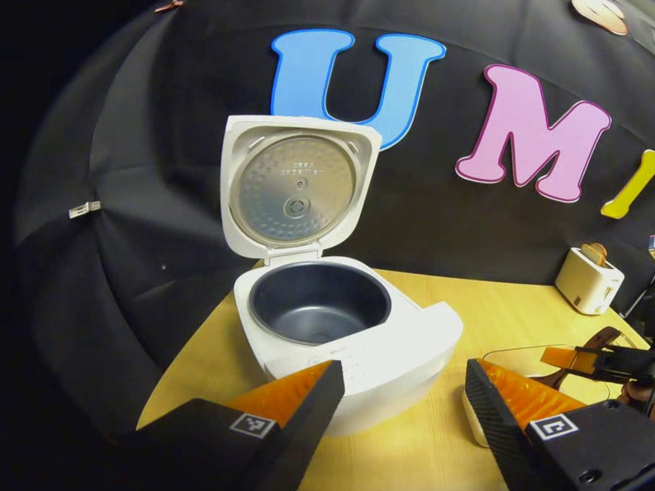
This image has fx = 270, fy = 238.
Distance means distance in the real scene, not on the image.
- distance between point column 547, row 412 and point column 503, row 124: 54.4 cm.
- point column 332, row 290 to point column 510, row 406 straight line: 41.5 cm.
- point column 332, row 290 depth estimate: 48.1 cm.
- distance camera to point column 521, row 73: 30.1 cm.
